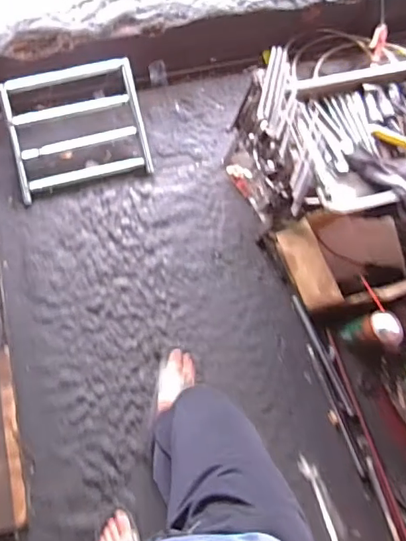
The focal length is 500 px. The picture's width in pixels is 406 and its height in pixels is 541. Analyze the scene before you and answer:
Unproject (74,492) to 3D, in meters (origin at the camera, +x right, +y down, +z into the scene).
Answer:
(-0.331, 0.551, 1.354)

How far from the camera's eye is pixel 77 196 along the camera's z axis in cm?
150.8

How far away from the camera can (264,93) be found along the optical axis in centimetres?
113.0

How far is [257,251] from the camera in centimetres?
156.6

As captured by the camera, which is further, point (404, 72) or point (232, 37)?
point (232, 37)

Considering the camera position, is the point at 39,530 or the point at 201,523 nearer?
the point at 201,523

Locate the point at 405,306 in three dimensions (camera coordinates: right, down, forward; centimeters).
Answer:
(51.2, 8.2, 138.6)

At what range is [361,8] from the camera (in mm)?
1662

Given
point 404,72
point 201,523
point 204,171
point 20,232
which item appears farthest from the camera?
point 204,171

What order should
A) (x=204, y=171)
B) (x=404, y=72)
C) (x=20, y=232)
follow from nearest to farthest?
(x=404, y=72)
(x=20, y=232)
(x=204, y=171)

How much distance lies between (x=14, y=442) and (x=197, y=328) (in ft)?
1.85

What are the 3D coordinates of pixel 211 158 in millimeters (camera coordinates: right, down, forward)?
(27, -367, 1609)

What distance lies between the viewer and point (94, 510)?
1.35m

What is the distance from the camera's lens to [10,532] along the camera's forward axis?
1298 millimetres

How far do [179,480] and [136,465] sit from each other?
2.114 ft

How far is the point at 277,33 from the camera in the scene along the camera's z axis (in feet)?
5.38

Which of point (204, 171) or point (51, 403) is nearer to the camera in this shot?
point (51, 403)

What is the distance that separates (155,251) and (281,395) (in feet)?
1.74

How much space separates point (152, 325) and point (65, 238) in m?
0.36

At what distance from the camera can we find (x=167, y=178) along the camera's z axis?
1.57 m

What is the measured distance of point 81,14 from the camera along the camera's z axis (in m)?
1.47

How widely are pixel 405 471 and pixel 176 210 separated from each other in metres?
0.88

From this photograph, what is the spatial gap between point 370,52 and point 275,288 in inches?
36.44
